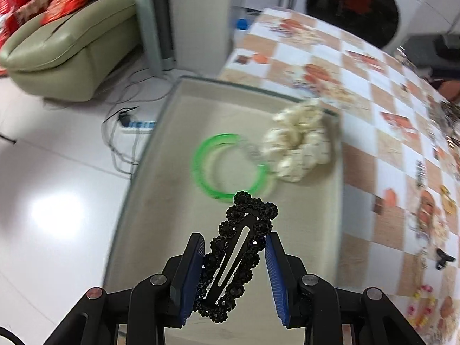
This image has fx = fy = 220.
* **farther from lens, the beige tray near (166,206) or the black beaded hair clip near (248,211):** the beige tray
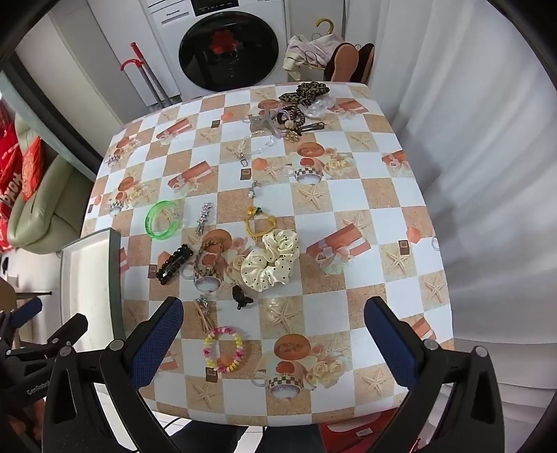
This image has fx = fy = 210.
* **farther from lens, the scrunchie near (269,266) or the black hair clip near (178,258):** the black hair clip
